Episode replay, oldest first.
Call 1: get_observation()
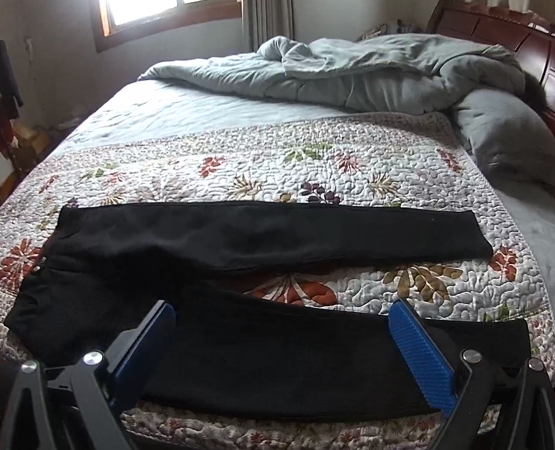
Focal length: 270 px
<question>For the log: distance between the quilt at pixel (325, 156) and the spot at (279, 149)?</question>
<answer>roughly 11.8 cm</answer>
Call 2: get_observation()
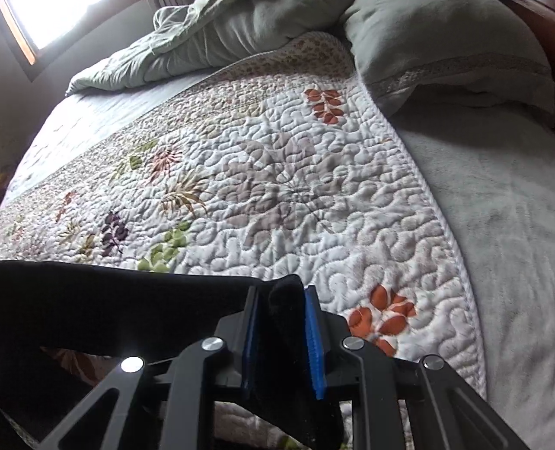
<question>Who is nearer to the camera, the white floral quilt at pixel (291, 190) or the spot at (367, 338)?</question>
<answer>the spot at (367, 338)</answer>
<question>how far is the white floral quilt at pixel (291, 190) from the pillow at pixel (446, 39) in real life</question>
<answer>roughly 31.1 cm</answer>
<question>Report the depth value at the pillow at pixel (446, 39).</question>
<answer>roughly 24.2 cm</answer>
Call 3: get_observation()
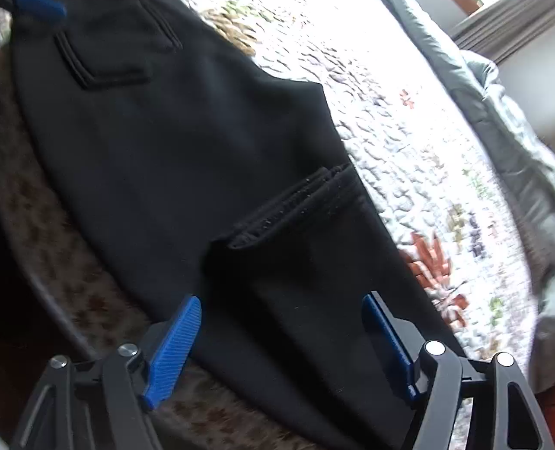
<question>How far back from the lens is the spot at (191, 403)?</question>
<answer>roughly 12.4 cm</answer>
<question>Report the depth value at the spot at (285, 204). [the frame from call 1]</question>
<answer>roughly 47.4 cm</answer>
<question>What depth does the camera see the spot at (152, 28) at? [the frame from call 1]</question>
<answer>roughly 155.0 cm</answer>
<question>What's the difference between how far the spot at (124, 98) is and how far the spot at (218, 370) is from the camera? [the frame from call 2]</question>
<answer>roughly 68.0 cm</answer>
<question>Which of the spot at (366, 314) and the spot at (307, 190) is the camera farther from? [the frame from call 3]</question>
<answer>the spot at (307, 190)</answer>
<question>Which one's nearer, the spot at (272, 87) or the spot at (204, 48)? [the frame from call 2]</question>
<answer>the spot at (272, 87)</answer>
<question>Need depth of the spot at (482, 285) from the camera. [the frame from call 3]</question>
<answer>roughly 31.2 cm</answer>
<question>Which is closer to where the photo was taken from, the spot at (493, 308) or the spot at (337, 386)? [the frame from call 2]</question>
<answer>the spot at (337, 386)</answer>
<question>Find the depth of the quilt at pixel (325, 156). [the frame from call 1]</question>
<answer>roughly 59.7 cm</answer>
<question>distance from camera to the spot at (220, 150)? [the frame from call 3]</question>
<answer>roughly 17.1 cm</answer>
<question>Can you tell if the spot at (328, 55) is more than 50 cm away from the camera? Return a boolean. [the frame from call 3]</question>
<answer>false</answer>
